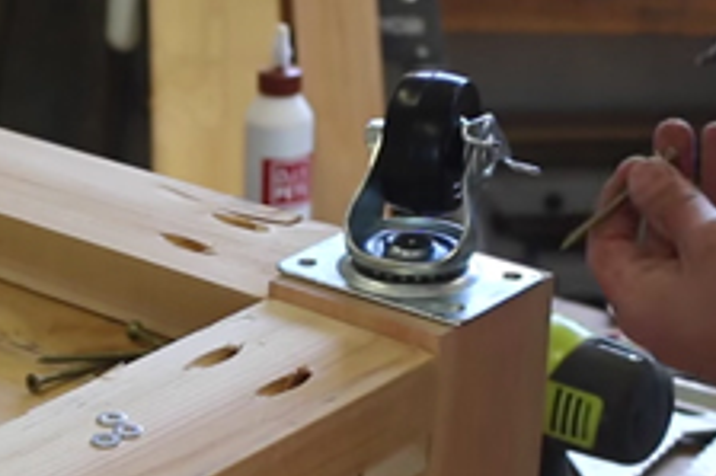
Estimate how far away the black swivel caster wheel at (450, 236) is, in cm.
94.6
